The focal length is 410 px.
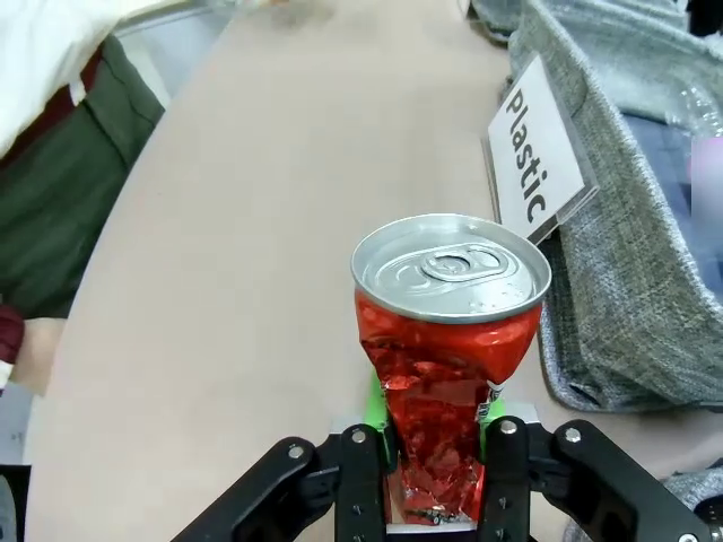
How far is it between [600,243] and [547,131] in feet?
0.260

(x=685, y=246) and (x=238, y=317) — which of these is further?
(x=238, y=317)

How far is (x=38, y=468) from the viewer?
186 mm

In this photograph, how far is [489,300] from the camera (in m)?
0.094

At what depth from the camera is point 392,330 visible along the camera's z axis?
0.099m

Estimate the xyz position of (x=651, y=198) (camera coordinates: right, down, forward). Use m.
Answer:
(0.105, -0.029, 0.120)

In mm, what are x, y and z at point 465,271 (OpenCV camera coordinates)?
(27, -1, 103)

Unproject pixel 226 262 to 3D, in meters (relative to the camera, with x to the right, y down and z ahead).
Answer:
(-0.087, -0.009, 0.251)

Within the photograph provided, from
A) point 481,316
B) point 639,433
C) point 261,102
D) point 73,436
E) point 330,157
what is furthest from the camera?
point 261,102

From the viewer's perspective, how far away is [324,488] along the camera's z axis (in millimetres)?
96

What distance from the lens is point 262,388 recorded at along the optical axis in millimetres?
209

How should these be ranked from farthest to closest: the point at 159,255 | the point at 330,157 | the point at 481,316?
the point at 330,157 > the point at 159,255 > the point at 481,316

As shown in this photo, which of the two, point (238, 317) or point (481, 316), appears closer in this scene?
point (481, 316)

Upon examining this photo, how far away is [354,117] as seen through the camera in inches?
12.19

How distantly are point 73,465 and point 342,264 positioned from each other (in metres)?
0.216

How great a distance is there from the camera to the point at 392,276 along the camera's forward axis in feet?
0.343

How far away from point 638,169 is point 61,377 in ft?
1.120

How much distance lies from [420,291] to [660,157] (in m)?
0.302

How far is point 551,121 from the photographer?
0.640ft

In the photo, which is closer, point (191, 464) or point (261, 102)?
point (191, 464)

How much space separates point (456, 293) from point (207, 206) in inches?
9.09

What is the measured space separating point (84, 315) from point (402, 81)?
31.9 cm

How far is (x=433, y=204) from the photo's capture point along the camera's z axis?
0.260 meters
